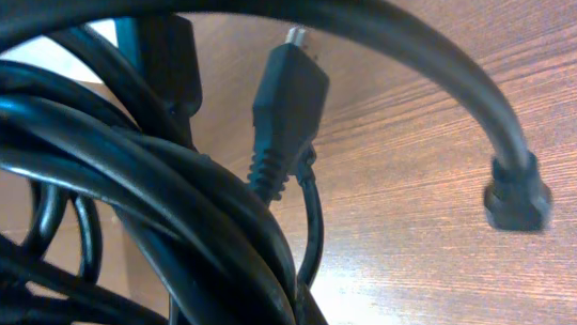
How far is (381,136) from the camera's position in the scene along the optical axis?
38.9cm

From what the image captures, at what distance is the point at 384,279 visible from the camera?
388 millimetres

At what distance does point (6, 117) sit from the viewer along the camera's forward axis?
2.62 inches

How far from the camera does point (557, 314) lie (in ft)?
0.918

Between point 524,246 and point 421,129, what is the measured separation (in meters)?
0.137

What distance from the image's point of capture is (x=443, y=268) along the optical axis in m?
0.342

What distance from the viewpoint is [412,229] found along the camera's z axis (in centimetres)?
36.4

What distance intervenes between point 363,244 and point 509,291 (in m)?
0.148

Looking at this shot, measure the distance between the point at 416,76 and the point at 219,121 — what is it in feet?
1.183

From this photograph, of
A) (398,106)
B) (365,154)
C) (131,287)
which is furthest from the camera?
(131,287)

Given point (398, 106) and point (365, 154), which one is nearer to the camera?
point (398, 106)

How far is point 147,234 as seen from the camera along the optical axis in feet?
0.217

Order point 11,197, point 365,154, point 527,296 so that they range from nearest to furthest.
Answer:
1. point 527,296
2. point 365,154
3. point 11,197

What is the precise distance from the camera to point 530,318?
0.292 m

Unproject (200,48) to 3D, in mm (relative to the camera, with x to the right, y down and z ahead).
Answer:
(-167, -215, 657)

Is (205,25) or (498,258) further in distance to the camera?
(205,25)

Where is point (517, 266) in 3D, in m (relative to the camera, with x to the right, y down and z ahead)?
(0.197, 0.090, 0.298)

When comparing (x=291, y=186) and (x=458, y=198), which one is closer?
(x=458, y=198)

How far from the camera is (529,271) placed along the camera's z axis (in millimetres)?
292

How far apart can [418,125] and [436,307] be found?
18.4 cm

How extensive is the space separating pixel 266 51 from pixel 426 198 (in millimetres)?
316

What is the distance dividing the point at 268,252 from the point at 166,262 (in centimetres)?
2.1

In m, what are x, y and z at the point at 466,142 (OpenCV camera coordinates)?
(0.165, -0.018, 0.327)
